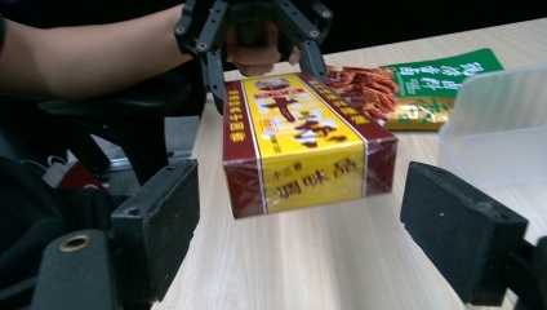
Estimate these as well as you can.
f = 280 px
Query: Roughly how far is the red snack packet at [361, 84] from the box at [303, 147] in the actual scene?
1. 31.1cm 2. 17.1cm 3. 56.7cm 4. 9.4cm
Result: 1
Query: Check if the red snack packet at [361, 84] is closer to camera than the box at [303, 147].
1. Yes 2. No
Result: 2
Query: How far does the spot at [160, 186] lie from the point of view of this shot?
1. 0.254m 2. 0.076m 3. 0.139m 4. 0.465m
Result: 2
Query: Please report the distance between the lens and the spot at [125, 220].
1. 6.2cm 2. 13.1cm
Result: 1
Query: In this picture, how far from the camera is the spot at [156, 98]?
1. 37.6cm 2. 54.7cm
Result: 1
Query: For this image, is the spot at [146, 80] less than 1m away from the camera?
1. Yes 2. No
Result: 1
